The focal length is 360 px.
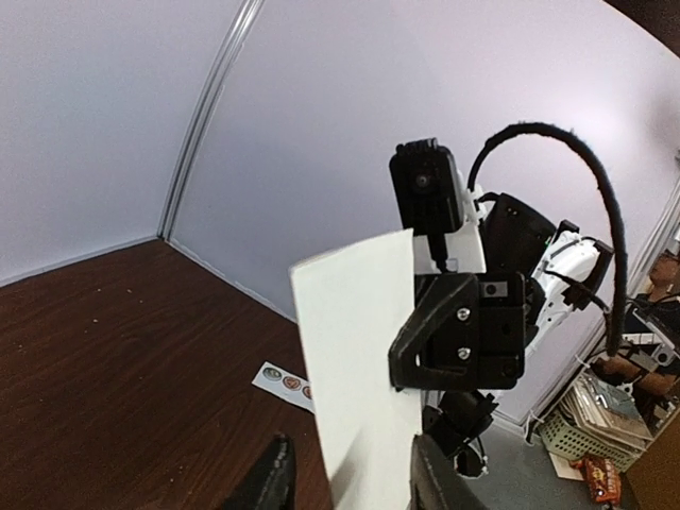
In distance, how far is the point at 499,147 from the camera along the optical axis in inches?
24.60

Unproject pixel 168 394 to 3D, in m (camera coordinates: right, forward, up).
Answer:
(-0.248, 0.427, -0.177)

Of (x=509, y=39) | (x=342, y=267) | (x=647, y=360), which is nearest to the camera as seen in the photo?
(x=342, y=267)

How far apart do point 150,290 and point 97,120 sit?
332 millimetres

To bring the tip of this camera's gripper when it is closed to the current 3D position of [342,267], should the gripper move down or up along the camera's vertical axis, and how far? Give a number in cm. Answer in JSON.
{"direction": "up", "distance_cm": 5.3}

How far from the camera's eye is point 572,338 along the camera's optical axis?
0.67 m

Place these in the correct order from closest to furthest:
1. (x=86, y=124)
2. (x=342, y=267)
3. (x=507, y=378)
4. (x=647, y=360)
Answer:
1. (x=342, y=267)
2. (x=507, y=378)
3. (x=86, y=124)
4. (x=647, y=360)

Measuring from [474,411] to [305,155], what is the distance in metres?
0.58

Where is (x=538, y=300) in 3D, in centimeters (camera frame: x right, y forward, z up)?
(18.7, 32.2, -3.4)

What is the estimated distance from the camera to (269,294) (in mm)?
813

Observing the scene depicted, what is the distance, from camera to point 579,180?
0.59 meters

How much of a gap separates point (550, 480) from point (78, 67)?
115.8cm

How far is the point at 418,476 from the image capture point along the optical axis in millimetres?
83

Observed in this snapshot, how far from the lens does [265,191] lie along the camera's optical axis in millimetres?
762

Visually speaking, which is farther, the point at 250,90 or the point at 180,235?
the point at 180,235

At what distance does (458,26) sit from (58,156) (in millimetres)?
781

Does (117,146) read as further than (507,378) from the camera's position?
Yes

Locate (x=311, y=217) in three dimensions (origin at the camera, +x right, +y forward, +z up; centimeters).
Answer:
(-7.9, 74.7, 10.2)

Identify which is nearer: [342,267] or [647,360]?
[342,267]

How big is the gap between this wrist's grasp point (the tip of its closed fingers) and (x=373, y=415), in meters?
0.02

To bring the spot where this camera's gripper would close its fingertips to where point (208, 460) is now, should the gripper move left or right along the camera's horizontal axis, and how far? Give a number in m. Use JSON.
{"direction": "left", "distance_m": 0.172}

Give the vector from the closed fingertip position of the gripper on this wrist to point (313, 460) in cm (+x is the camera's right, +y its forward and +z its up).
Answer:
(-5.0, 35.0, -21.6)

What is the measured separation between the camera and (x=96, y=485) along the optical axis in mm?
262

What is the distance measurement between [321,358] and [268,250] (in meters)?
0.73

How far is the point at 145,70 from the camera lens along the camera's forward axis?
533 mm

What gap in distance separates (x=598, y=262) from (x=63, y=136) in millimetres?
849

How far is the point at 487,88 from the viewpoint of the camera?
60.4cm
